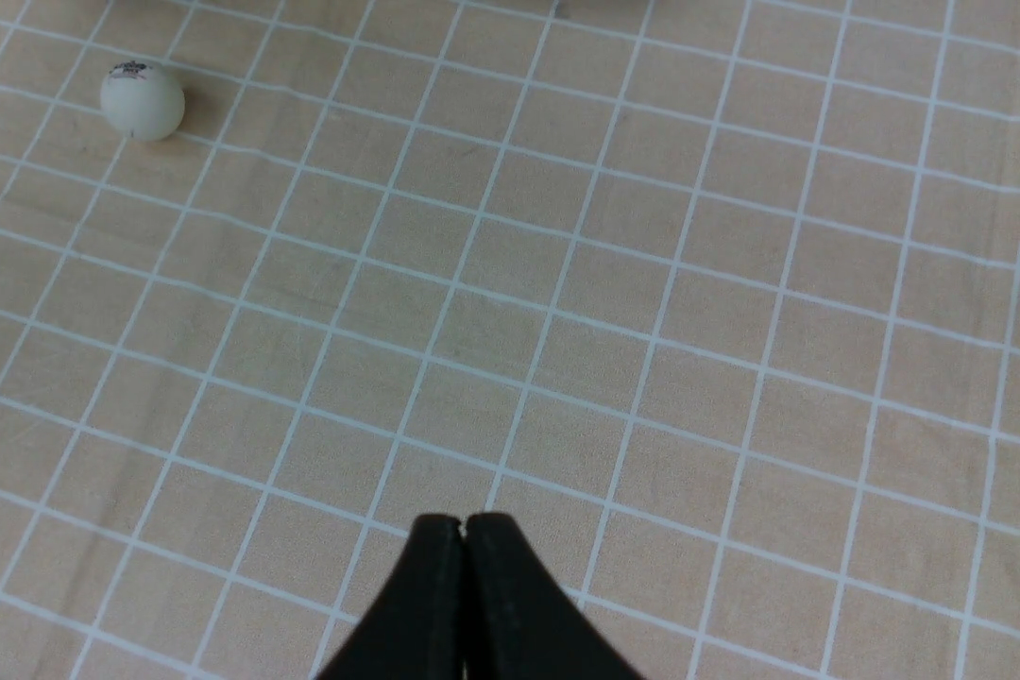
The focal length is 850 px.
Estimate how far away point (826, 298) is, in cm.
38.9
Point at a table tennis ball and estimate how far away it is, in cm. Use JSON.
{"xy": [140, 88], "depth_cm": 41.8}
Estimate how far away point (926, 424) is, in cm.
36.7
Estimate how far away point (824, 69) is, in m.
0.43
